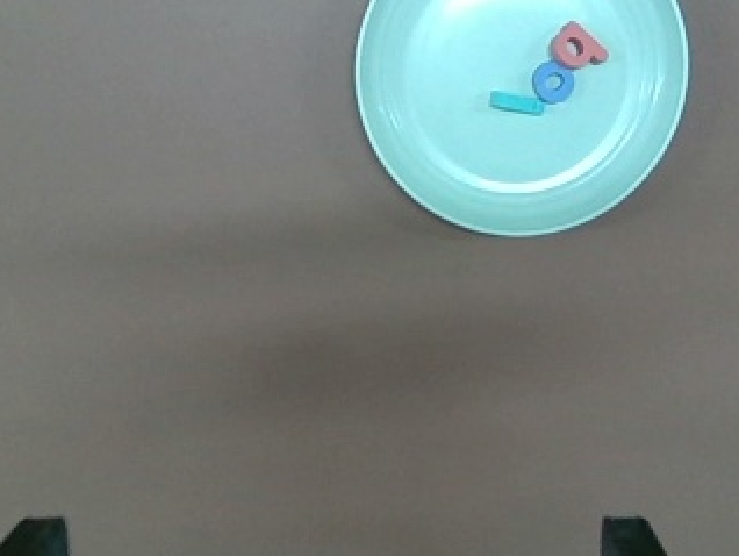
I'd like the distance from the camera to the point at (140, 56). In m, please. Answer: The estimated depth of the point at (140, 56) from the camera is 0.545 metres.
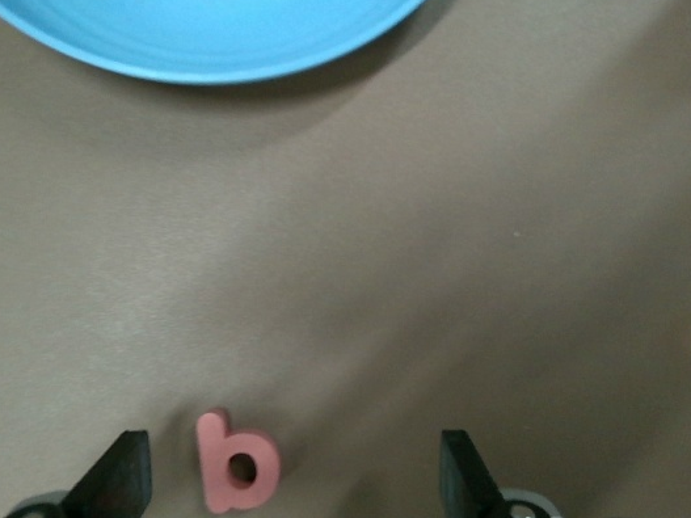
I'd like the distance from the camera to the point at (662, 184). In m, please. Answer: The estimated depth of the point at (662, 184) from the camera is 0.201 metres.
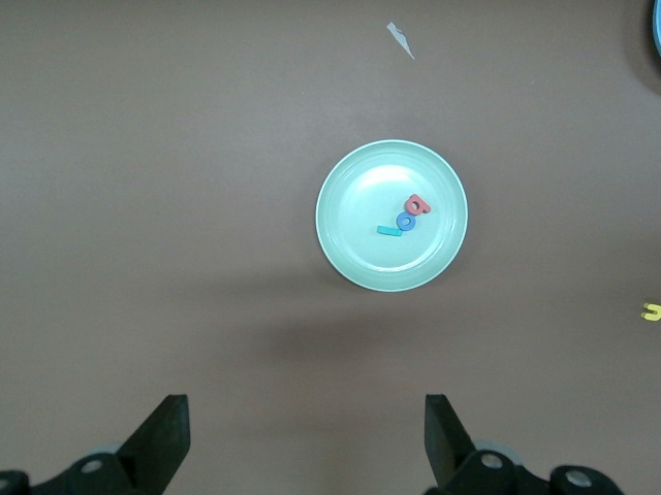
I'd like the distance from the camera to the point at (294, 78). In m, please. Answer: The estimated depth of the point at (294, 78) from the camera is 0.516 metres.
